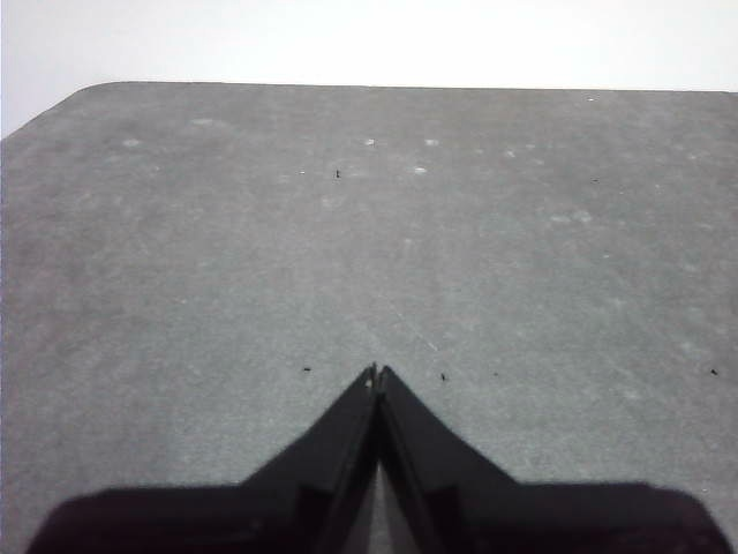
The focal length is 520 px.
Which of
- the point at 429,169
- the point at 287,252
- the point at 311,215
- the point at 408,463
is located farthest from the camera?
the point at 429,169

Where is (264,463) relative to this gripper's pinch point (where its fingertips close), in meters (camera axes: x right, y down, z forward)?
(-0.049, 0.054, 0.098)

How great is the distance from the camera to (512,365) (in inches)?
11.18

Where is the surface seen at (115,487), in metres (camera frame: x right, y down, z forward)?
(-0.111, 0.089, 0.222)

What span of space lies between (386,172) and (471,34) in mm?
295

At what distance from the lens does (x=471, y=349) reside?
0.294 meters

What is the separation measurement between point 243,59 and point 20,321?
1.573 ft

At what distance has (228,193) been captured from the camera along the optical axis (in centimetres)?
44.1

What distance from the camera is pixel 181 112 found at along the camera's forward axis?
60.3cm

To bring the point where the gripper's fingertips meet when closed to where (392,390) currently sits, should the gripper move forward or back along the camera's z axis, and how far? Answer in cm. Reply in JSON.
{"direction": "back", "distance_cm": 1.9}

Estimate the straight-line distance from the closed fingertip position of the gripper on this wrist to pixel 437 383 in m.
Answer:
0.146

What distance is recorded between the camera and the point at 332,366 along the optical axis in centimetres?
28.1

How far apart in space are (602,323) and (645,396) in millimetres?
56

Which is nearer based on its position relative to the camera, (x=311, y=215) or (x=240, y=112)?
(x=311, y=215)

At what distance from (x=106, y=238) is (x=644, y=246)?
0.391 metres

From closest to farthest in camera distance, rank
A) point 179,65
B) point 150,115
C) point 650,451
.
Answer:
point 650,451 < point 150,115 < point 179,65

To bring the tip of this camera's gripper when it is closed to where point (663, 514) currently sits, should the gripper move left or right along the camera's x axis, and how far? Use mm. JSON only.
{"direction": "right", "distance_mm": 29}

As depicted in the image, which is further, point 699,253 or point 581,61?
point 581,61

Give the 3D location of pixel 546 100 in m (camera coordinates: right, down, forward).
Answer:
(0.211, -0.223, 0.661)

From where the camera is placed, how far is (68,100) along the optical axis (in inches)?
25.00

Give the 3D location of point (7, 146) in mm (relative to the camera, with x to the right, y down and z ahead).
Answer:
(-366, -130, 518)

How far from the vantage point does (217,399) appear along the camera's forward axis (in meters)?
0.262

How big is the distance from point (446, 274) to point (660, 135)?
1.216 ft

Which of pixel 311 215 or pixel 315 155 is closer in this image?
pixel 311 215

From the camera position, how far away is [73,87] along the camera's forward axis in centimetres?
68.9

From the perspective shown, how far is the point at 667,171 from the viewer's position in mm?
494

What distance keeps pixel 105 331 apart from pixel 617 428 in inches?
10.93
